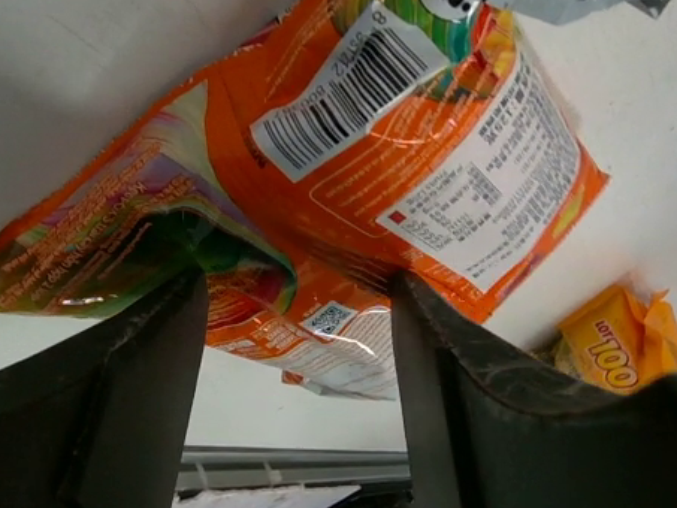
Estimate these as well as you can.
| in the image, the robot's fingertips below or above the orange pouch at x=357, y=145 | below |
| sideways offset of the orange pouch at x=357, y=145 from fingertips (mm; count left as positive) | -13 |
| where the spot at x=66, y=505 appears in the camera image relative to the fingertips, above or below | below |
